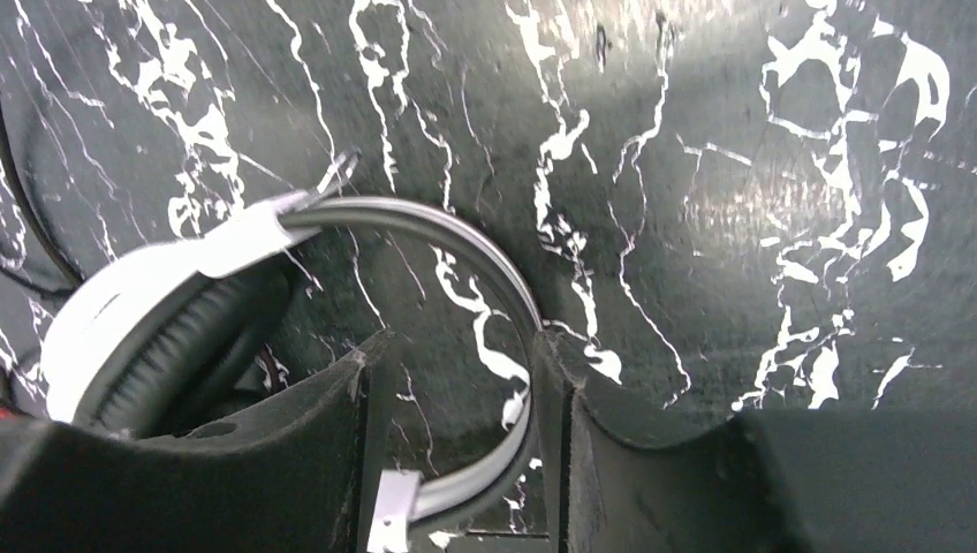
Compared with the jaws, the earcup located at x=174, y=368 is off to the left.
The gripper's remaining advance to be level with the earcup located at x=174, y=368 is 0.017 metres.
